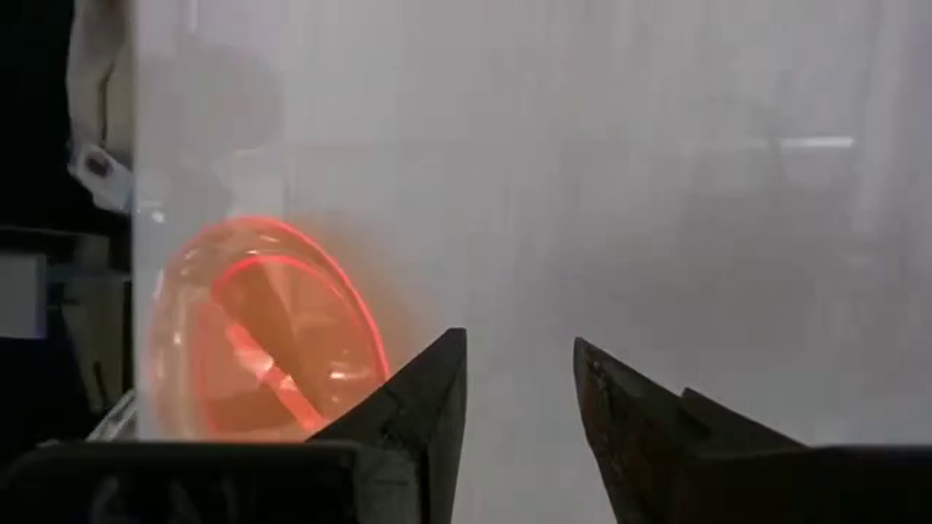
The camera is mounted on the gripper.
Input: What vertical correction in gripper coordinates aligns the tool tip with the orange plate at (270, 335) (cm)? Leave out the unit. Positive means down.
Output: 6.0
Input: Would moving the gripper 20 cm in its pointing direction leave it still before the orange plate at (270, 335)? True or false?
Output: False.
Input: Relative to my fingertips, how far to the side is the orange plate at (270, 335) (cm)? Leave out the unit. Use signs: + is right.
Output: -11.0
